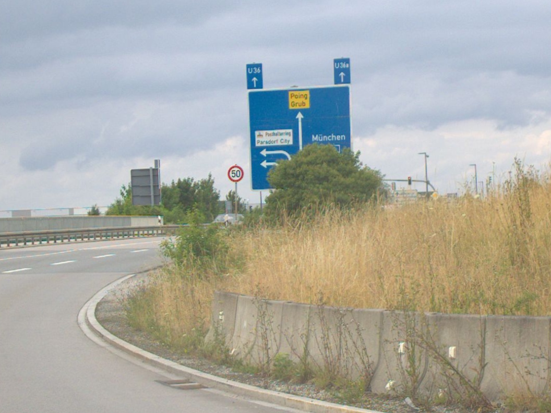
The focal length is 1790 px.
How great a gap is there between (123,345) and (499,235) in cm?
559

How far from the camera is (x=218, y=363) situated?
20.6 metres

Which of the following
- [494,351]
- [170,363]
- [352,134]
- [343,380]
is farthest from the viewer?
[352,134]

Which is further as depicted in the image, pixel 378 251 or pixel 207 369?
pixel 378 251

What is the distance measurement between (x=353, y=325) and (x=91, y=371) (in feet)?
16.2

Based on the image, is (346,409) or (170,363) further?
(170,363)

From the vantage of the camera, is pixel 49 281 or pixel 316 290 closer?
pixel 316 290

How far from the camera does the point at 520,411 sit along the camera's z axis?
45.1 feet

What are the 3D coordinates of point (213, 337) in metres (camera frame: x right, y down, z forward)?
(-0.79, 1.67, 22.91)

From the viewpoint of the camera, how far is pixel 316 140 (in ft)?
203

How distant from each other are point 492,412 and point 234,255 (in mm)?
18997

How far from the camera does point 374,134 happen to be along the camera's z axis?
2422 inches

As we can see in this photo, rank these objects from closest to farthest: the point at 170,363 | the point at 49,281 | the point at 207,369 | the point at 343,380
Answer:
the point at 343,380
the point at 207,369
the point at 170,363
the point at 49,281

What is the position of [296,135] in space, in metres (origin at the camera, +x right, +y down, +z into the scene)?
(0.71, -2.46, 62.10)

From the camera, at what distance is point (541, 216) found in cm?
2081

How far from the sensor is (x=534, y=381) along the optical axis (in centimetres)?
1369

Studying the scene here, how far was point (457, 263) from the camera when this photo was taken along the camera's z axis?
20695mm

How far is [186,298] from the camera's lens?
90.4 ft

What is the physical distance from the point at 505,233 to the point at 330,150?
31992 mm

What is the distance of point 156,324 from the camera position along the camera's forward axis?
26587 mm

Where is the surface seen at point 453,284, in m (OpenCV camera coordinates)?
(1.81, 0.80, 18.32)

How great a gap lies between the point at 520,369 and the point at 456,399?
948mm

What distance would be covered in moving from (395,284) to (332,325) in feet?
5.38
